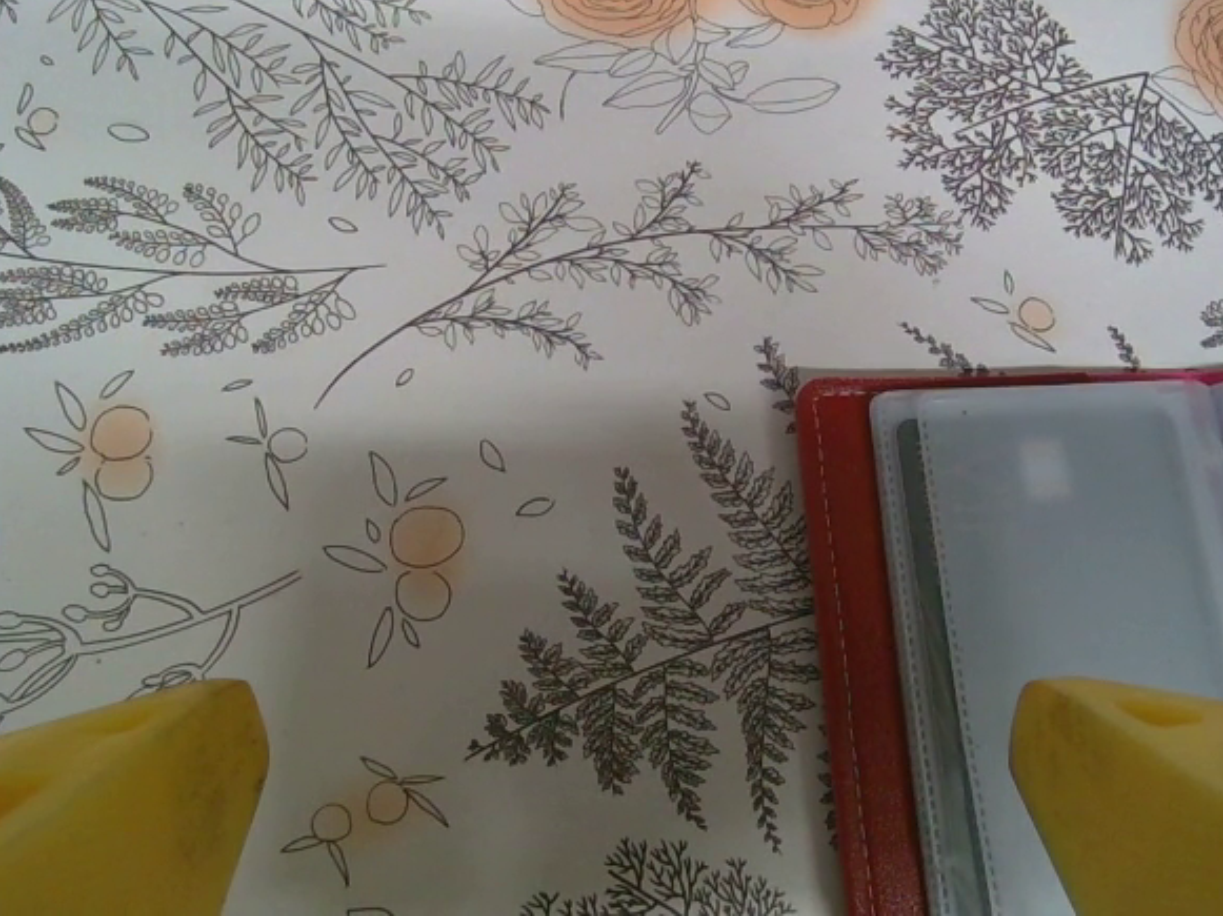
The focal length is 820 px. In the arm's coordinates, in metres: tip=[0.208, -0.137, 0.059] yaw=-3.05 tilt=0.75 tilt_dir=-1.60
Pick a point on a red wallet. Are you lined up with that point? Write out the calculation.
Red wallet: at (859, 658)
Going straight down, the gripper lands at: (637, 694)
Offset right in the picture ≈ 0.037 m
Offset up in the picture ≈ 0.006 m
Picture right, in the arm's axes = (cos(yaw), sin(yaw)) = (cos(-3.05), sin(-3.05)) = (-0.996, -0.091)
Picture up, in the arm's axes = (-sin(yaw), cos(yaw)) = (0.091, -0.996)
Move = offset right × picture right + offset up × picture up = 0.037 × (-0.996, -0.091) + 0.006 × (0.091, -0.996) = (-0.036, -0.009) m
New position = tip + move = (0.208, -0.137) + (-0.036, -0.009) = (0.172, -0.146) m
Length of the move = √((-0.036)² + (-0.009)²) = 0.037 m
Lined up (within 0.02 m)? 0.037 ≥ 0.02, so no
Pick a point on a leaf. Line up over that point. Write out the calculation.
Leaf: at (386, 485)
Going straight down, the gripper lands at: (637, 694)
Offset right in the picture ≈ -0.045 m
Offset up in the picture ≈ 0.036 m
Picture right, in the arm's axes = (cos(yaw), sin(yaw)) = (cos(-3.05), sin(-3.05)) = (-0.996, -0.091)
Picture up, in the arm's axes = (-sin(yaw), cos(yaw)) = (0.091, -0.996)
Move = offset right × picture right + offset up × picture up = -0.045 × (-0.996, -0.091) + 0.036 × (0.091, -0.996) = (0.048, -0.032) m
New position = tip + move = (0.208, -0.137) + (0.048, -0.032) = (0.256, -0.169) m
Length of the move = √(0.048² + (-0.032)²) = 0.058 m
Lined up already (within 0.02 m)? 0.058 ≥ 0.02, so no
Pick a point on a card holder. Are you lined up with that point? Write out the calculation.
Card holder: at (1093, 546)
Going straight down, the gripper lands at: (637, 694)
Offset right in the picture ≈ 0.082 m
Offset up in the picture ≈ 0.025 m
Picture right, in the arm's axes = (cos(yaw), sin(yaw)) = (cos(-3.05), sin(-3.05)) = (-0.996, -0.091)
Picture up, in the arm's axes = (-sin(yaw), cos(yaw)) = (0.091, -0.996)
Move = offset right × picture right + offset up × picture up = 0.082 × (-0.996, -0.091) + 0.025 × (0.091, -0.996) = (-0.079, -0.032) m
New position = tip + move = (0.208, -0.137) + (-0.079, -0.032) = (0.129, -0.169) m
Length of the move = √((-0.079)² + (-0.032)²) = 0.085 m
Lined up (within 0.02 m)? 0.085 ≥ 0.02, so no
